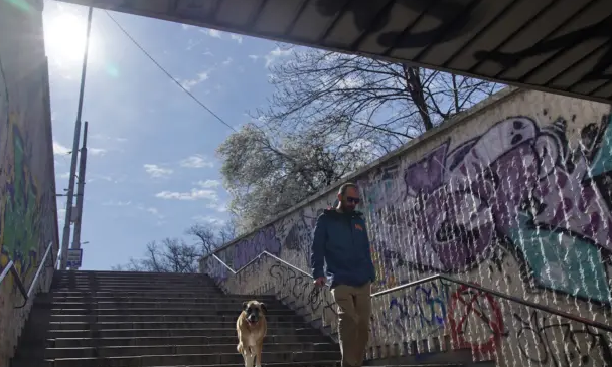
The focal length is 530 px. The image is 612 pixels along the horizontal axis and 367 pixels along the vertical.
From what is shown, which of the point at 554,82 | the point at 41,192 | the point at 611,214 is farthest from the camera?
the point at 41,192

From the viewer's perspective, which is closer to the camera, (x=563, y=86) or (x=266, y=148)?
(x=563, y=86)

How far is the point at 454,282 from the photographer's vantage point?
6329 mm

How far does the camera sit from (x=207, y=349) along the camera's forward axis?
7.19m

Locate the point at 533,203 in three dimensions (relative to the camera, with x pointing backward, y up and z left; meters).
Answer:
(-5.92, -0.22, -2.49)

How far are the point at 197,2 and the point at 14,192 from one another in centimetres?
498

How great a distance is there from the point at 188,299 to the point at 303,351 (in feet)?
11.8

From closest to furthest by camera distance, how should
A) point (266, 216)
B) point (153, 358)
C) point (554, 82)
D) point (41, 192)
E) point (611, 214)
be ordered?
1. point (554, 82)
2. point (611, 214)
3. point (153, 358)
4. point (41, 192)
5. point (266, 216)

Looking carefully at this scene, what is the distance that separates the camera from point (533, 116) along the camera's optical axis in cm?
607

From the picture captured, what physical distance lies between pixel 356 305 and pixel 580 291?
224 centimetres

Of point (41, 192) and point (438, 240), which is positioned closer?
point (438, 240)

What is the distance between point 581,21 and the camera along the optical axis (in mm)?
2613

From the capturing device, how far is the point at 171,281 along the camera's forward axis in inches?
535

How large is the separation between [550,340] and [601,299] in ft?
2.15

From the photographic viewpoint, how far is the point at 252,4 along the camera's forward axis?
2374 millimetres

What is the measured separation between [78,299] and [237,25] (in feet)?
27.1

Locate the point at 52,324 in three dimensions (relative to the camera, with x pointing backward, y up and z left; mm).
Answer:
(-7539, -2037, 3660)

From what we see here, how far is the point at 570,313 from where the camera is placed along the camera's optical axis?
5.18m

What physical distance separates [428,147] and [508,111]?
144 centimetres

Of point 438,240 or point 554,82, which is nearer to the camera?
point 554,82

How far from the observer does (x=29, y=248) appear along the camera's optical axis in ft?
25.8

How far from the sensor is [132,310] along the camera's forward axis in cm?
889

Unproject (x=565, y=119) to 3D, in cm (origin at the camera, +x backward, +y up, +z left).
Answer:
(-572, 68, -272)
